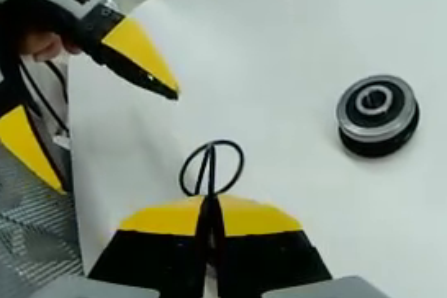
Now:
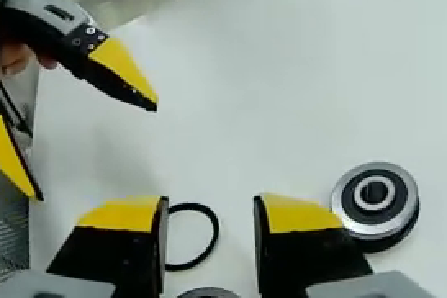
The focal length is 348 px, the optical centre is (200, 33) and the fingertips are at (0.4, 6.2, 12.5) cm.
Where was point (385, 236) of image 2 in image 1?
[387, 138]
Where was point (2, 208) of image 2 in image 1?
[46, 192]
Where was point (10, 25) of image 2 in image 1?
[32, 12]
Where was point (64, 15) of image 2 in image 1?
out of view
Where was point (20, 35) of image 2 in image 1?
[43, 21]
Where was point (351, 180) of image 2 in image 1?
[352, 93]
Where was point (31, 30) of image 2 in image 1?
[51, 15]
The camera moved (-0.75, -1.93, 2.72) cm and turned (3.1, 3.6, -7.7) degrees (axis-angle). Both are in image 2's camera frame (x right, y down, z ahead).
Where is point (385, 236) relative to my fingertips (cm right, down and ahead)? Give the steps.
Match in image 1: (387, 138)
Lens distortion: too large to triangulate
Depth by eye ≈ 11.4 cm
Right of the camera ≈ 7.9 cm
Down from the camera ≈ 8.7 cm
Offset = (right, down, depth) - fingertips = (7.9, 8.7, 11.4) - (0.4, 6.2, 12.5) = (7.5, 2.5, -1.1) cm
Is that point where the fingertips would close? no
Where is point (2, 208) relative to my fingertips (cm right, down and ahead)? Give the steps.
Match in image 1: (46, 192)
Lens distortion: too large to triangulate
Depth by eye ≈ 21.5 cm
Right of the camera ≈ -15.5 cm
Down from the camera ≈ 13.8 cm
Offset = (right, down, depth) - fingertips = (-15.5, 13.8, 21.5) - (0.4, 6.2, 12.5) = (-15.9, 7.6, 9.0) cm
Is that point where the fingertips would close? no
